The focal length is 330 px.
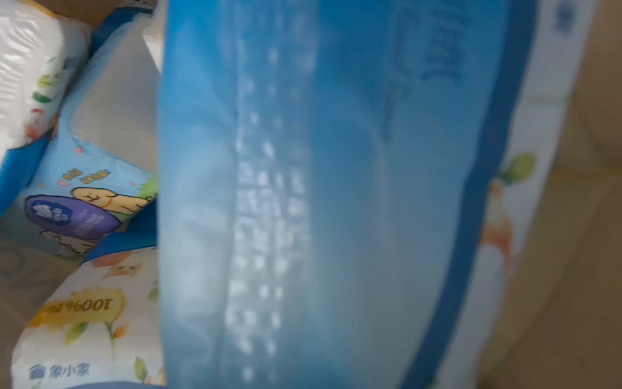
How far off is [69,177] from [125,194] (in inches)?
1.03

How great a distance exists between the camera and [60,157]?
162mm

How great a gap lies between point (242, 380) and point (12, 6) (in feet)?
0.556

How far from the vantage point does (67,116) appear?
0.155m

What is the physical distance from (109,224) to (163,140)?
159mm

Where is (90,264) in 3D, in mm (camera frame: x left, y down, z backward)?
(110, 31, -171)

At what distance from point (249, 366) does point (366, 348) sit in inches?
0.82

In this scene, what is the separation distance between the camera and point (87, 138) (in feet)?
0.516

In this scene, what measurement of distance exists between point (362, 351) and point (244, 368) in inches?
0.82

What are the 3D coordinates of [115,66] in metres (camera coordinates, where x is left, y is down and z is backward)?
(0.100, -0.062, -0.166)

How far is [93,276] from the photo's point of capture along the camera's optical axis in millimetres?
163

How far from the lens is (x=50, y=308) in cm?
15.0

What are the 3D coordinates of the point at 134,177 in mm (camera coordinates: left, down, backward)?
(90, -9, -171)

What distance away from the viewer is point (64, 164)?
0.164 metres

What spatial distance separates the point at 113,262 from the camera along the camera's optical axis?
0.560 feet

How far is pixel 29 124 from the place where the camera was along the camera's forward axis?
148mm

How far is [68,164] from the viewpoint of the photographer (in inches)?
6.44
